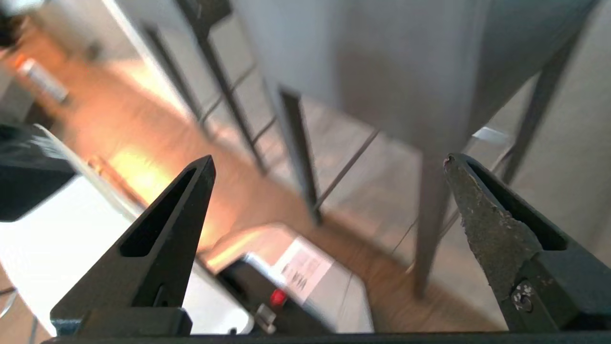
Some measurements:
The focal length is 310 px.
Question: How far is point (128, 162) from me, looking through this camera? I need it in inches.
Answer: 53.1 inches, roughly.

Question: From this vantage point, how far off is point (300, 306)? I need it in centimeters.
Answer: The camera is 55.7 centimeters from point (300, 306).

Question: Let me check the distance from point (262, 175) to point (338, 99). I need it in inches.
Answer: I get 29.3 inches.

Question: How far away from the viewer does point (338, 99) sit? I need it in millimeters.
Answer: It's 396 millimeters away.

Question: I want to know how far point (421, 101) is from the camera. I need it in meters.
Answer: About 0.296 meters from the camera.

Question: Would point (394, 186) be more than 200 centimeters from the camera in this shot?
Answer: no

